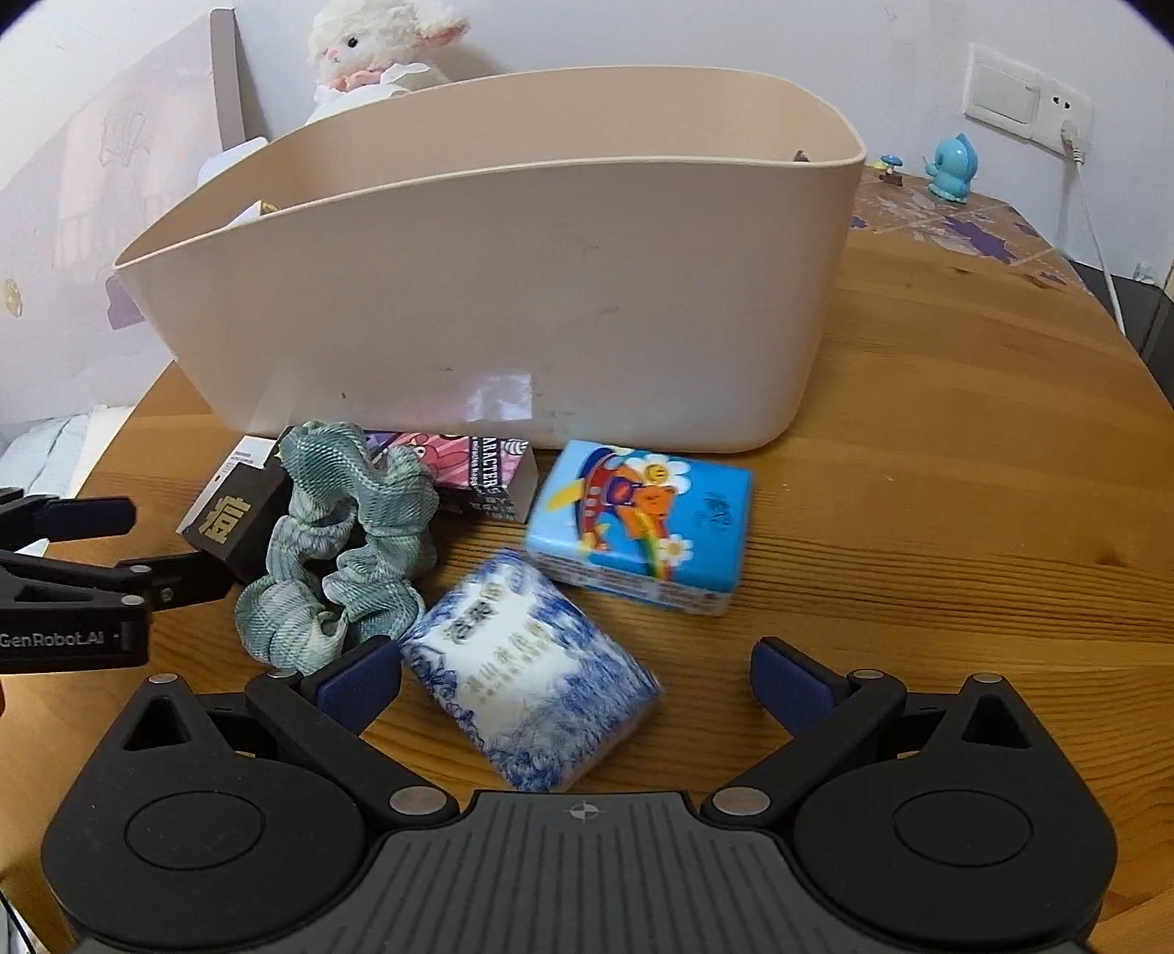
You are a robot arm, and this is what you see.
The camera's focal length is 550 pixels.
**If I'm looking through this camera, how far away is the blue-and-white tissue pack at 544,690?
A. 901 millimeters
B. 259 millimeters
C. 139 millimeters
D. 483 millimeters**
C

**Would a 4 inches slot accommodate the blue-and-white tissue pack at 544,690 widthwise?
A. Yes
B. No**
A

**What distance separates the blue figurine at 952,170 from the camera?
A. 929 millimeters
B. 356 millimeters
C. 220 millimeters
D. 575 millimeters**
B

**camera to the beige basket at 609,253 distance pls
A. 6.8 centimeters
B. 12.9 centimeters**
B

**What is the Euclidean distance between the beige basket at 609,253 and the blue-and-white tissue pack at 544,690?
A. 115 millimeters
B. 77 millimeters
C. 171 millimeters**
A

